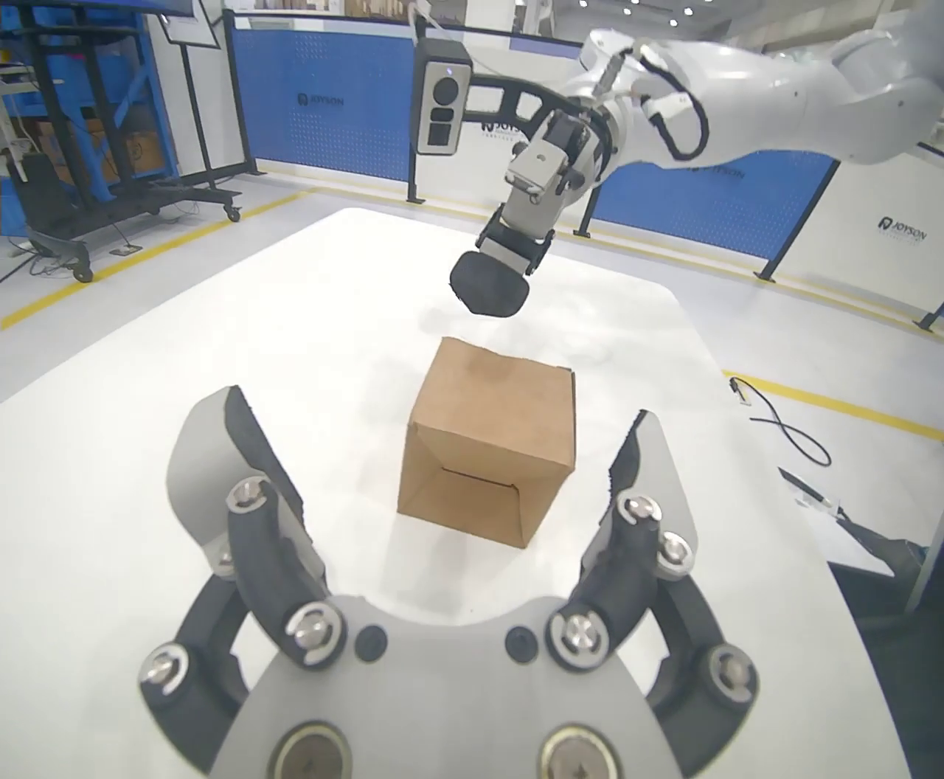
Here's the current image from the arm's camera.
Does the carton @ [490, 435] measure narrower than 0.1 metres? Yes or no? yes
Assess: is the box @ [439, 435] narrow enough for a finger spread of 0.03 metres? Yes or no? no
